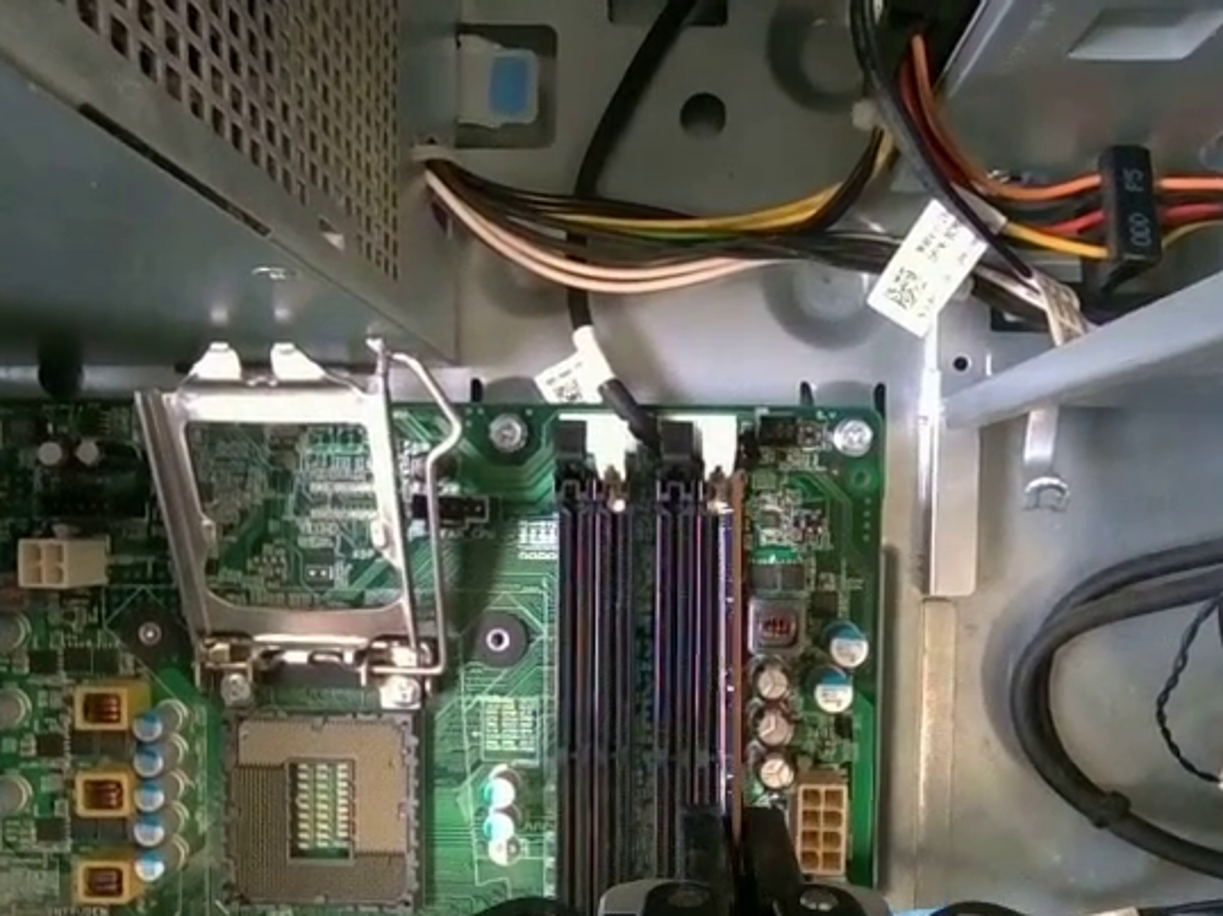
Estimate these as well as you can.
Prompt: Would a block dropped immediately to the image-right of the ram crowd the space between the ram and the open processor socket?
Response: No.

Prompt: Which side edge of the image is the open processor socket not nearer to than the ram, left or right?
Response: Right.

